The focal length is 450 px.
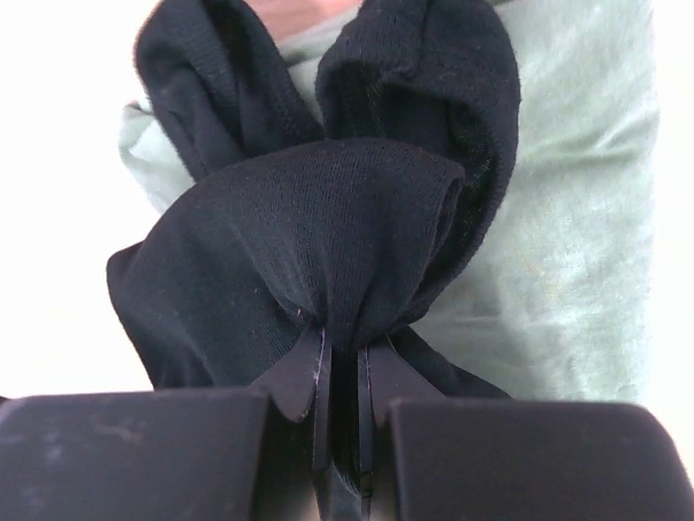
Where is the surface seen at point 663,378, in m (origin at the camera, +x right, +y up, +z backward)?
(0.139, -0.052, -0.192)

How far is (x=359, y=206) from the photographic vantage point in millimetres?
118

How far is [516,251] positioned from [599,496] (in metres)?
0.15

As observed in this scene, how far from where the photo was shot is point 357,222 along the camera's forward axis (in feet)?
0.39

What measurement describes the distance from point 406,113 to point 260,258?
0.06 m

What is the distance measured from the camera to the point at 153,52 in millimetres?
168

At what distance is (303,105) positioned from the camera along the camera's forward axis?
0.550 ft

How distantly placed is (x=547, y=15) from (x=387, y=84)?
1.93 inches

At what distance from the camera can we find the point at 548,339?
18.6cm

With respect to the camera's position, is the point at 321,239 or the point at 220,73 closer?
the point at 321,239

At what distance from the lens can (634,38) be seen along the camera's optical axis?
0.400 ft

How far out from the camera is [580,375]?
191 mm

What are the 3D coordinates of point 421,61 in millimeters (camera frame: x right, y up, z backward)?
(20, 53, -119)

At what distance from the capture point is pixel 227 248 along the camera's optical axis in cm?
14.5

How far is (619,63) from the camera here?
0.13m

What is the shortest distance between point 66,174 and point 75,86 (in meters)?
0.06

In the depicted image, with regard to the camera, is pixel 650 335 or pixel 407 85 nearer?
pixel 407 85

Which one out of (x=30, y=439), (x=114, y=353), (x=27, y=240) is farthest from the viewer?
(x=114, y=353)

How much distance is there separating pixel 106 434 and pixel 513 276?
0.540ft

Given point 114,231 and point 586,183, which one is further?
point 114,231

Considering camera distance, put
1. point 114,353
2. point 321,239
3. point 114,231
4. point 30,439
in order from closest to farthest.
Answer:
point 30,439, point 321,239, point 114,231, point 114,353

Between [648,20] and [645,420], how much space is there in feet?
0.43

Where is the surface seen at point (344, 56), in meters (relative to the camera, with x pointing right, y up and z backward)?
(-0.001, 0.055, -0.121)
